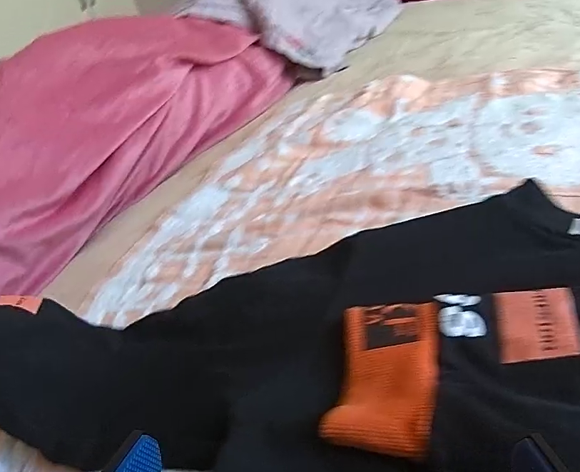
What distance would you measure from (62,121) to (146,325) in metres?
0.347

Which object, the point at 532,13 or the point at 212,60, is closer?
the point at 212,60

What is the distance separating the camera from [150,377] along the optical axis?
0.895 feet

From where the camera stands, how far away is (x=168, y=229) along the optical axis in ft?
1.530

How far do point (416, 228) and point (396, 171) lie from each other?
12.4 cm

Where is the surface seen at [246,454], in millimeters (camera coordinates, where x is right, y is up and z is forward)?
(-22, -100, 185)

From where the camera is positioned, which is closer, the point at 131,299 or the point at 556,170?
the point at 556,170

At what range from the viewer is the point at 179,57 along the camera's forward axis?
60.6 centimetres

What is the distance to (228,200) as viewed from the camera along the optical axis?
46.3cm

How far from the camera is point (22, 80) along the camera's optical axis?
492 millimetres

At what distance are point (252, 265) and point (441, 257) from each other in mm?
152

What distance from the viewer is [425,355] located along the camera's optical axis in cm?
20.2

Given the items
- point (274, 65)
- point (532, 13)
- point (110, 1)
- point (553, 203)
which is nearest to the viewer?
point (553, 203)

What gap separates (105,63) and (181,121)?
0.150m

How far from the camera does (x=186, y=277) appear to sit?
371 millimetres

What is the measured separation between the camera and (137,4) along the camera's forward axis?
2.472m

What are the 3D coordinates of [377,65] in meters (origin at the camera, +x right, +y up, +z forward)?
(0.148, 0.311, 0.738)

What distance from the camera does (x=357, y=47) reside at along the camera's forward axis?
2.951ft

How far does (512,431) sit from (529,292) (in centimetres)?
9.1

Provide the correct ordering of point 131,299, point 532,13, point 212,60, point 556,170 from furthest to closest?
point 532,13, point 212,60, point 131,299, point 556,170

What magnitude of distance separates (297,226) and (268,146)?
207mm

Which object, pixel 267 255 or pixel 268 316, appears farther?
pixel 267 255

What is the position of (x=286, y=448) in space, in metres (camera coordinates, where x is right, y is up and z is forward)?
(-0.003, -0.099, 0.189)
